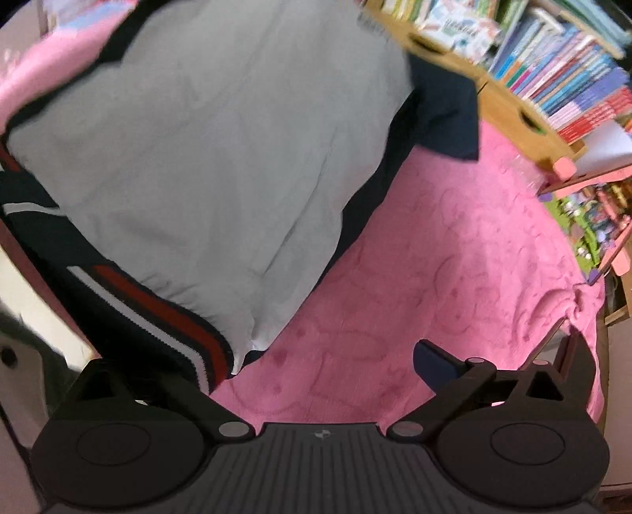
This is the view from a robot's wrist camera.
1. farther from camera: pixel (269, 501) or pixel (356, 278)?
Pixel (356, 278).
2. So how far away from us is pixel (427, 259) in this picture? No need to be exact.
0.25 m.
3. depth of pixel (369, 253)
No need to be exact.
0.23 m.
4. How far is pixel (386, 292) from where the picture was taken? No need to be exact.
0.22 m.
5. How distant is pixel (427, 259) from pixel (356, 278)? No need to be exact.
0.08 m.
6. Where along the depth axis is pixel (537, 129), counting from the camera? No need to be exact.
0.39 m.
